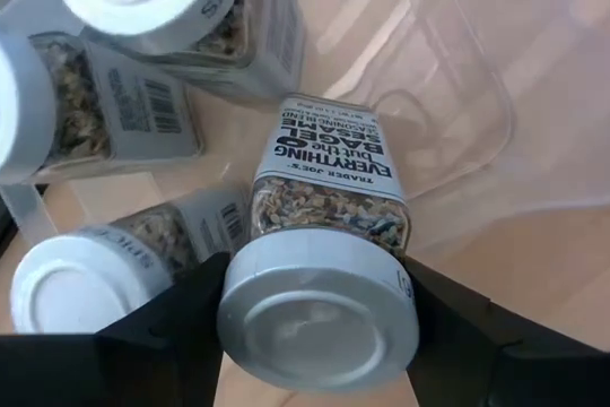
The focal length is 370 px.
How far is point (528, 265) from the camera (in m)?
0.165
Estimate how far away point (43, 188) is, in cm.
22.2
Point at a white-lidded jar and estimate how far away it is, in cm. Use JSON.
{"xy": [41, 109], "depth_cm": 8.7}
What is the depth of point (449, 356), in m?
0.071
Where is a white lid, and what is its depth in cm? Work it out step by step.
Pixel: (320, 328)
Edge pixels: (219, 309), (415, 309)
Size in the image = 415 - 219 = 196 px
True size ≈ 4.0 cm
Distance from the camera = focal length · true size / size in the image = 370 · 4.0 / 196 = 7.6 cm
